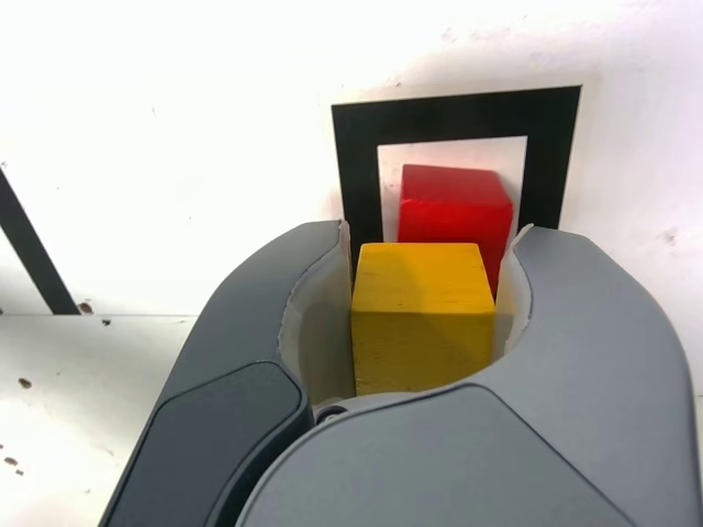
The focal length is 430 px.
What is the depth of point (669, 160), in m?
0.173
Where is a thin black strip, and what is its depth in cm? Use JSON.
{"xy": [28, 243], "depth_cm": 23.6}
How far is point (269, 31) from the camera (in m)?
0.166
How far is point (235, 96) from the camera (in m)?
0.180
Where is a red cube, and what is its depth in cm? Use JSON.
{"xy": [455, 212], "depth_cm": 15.3}
